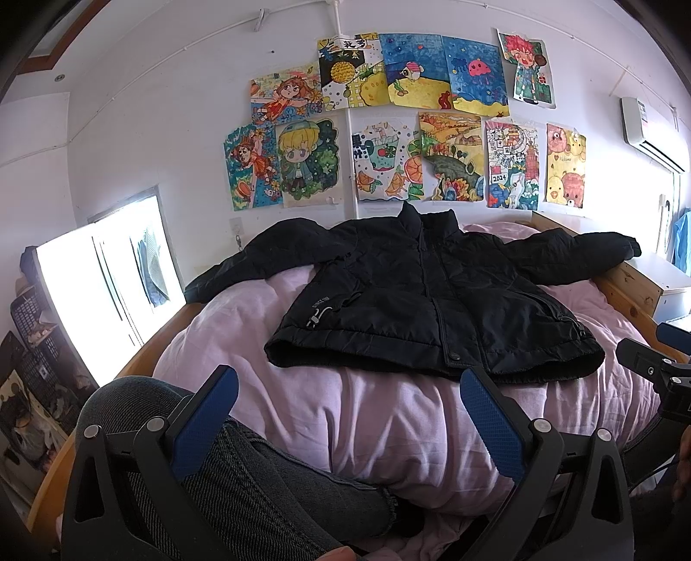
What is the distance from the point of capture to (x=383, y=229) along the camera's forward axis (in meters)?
0.760

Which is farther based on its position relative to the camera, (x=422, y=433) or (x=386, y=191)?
(x=386, y=191)

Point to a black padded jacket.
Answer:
[432,294]

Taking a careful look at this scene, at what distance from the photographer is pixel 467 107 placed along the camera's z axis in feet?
2.583

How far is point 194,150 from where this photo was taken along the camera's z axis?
1.029 meters

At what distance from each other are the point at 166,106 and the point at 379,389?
5.471 feet

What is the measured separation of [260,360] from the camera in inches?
12.83

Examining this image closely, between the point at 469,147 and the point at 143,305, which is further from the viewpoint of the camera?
the point at 143,305

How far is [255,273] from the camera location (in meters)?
0.626

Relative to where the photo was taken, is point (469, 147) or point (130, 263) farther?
point (130, 263)

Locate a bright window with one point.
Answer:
(108, 281)

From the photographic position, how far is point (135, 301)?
4.958ft

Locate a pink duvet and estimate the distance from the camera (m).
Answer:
[389,423], 0.253 m

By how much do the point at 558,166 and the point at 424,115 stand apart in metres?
0.649

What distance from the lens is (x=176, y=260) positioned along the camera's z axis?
1303 millimetres

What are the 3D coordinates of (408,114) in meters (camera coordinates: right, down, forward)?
(0.241, -0.696, 0.853)

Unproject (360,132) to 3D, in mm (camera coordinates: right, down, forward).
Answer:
(51, -630, 914)

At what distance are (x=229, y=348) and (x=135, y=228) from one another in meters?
1.593

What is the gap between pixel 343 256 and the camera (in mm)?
649

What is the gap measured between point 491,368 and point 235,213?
47.18 inches
